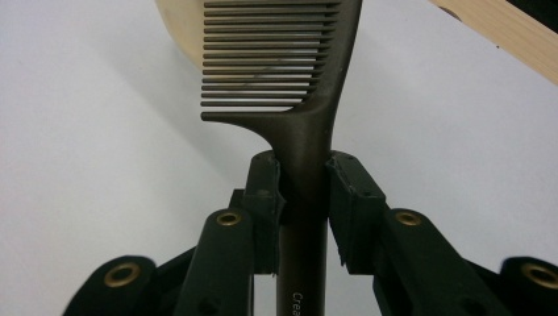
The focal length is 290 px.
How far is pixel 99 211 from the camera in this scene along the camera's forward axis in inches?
7.46

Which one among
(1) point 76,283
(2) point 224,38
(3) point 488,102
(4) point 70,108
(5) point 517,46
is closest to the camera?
(2) point 224,38

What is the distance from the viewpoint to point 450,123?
229 mm

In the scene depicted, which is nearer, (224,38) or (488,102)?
(224,38)

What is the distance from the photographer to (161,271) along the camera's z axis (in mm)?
64

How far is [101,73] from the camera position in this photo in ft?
0.73

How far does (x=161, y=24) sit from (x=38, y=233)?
7.16 inches

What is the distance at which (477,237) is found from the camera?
0.20 metres

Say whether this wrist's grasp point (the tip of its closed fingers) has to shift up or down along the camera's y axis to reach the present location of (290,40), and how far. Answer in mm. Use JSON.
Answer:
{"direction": "up", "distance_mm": 45}

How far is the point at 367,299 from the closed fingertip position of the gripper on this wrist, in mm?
120

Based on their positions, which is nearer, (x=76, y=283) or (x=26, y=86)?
(x=76, y=283)

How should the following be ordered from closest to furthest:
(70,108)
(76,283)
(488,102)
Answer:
1. (76,283)
2. (70,108)
3. (488,102)

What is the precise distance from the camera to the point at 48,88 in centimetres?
21.6

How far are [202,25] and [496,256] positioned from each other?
0.800 feet

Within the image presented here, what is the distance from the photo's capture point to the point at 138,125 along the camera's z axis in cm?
21.1

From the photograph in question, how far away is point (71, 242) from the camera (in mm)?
182

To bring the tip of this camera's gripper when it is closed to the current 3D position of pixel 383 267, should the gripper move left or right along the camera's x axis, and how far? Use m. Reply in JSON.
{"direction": "right", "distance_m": 0.017}

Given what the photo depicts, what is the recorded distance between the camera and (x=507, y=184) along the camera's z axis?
0.22m

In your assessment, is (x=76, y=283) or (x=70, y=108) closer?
(x=76, y=283)

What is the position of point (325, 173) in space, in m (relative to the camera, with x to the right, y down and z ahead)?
(0.016, 0.005, 0.097)

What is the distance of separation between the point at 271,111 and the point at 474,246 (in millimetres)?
190

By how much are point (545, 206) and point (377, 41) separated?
0.18 m

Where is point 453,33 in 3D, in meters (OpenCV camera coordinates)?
(0.159, -0.112, 0.257)

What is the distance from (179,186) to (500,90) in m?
0.27

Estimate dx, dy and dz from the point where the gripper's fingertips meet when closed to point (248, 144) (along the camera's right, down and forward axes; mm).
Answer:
(-31, -16, 100)

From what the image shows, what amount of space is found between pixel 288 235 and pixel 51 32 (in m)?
0.27

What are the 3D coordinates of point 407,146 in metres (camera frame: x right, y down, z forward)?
(0.099, -0.008, 0.220)
